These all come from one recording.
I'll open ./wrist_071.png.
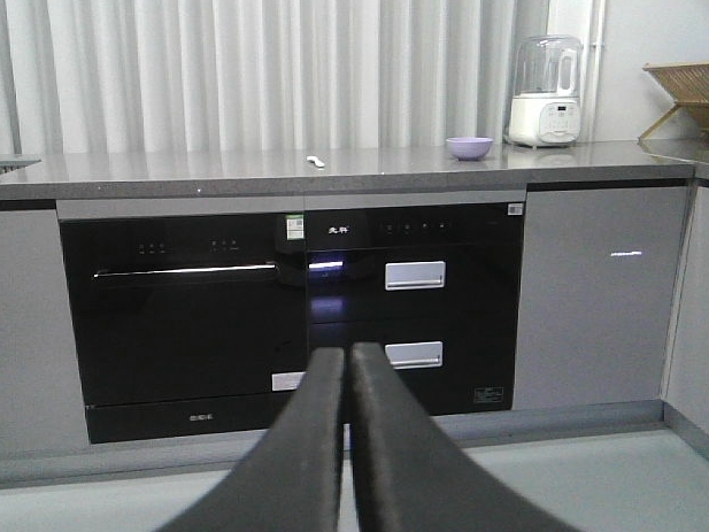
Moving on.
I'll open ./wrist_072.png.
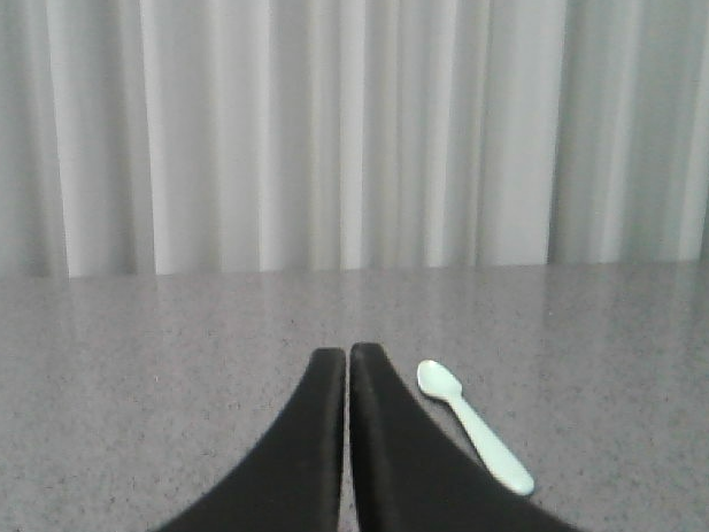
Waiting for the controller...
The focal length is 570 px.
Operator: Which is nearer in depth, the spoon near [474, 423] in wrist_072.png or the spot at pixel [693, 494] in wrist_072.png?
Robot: The spot at pixel [693, 494] in wrist_072.png.
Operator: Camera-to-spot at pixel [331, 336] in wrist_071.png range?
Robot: ~5.1 ft.
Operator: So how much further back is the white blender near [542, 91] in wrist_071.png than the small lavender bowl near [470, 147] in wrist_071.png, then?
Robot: ~1.1 ft.
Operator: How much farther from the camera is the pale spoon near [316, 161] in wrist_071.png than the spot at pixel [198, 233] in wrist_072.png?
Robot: 2.5 ft.
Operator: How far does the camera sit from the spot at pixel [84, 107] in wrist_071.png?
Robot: ~6.2 ft.
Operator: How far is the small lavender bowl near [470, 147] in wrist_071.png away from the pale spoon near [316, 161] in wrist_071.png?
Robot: ~1.4 ft.
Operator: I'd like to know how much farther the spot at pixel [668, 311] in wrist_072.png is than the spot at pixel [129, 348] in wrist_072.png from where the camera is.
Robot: ~0.4 ft.
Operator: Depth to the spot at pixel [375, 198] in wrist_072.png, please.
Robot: ~2.7 ft.
